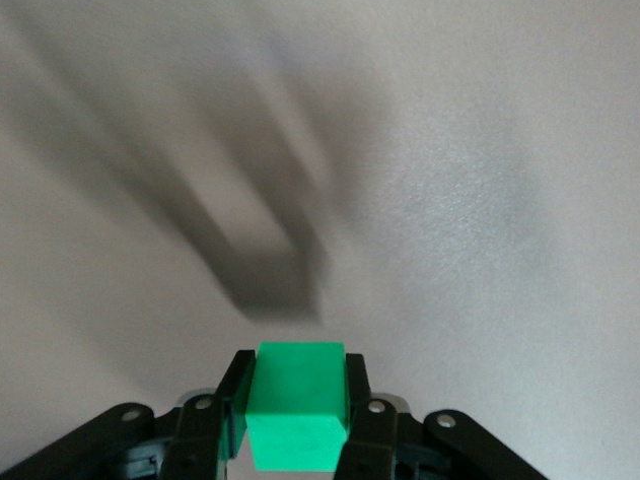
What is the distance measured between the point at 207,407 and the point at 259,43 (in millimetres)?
124

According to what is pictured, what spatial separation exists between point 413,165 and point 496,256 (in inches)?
2.42

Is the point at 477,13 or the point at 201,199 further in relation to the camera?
the point at 201,199

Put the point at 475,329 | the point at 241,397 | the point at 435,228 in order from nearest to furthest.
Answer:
the point at 241,397, the point at 435,228, the point at 475,329

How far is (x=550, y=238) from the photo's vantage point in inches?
6.90

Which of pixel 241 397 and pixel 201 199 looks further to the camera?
pixel 201 199

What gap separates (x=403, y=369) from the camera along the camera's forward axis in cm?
22.1

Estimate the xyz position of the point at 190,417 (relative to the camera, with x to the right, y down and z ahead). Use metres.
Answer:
(-0.037, 0.050, 0.110)

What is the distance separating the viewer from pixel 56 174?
0.168 meters

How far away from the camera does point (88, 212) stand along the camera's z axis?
6.95 inches

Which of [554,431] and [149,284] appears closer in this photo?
[149,284]

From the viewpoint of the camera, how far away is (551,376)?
219 mm

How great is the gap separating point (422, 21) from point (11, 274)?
0.220m

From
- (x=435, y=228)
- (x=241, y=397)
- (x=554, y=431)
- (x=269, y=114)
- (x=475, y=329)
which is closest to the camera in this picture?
(x=241, y=397)

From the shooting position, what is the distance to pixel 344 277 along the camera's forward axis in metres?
0.190

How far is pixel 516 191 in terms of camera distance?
0.165m

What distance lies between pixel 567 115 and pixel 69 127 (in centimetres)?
19.5

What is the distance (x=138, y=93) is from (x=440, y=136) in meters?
0.118

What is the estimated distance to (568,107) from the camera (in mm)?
147

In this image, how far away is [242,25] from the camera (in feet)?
0.455

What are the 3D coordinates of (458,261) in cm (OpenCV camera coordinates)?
(6.5, 1.0, 18.3)

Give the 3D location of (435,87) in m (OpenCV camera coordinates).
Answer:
(0.043, -0.057, 0.146)

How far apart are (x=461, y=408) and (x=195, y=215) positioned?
0.192 m
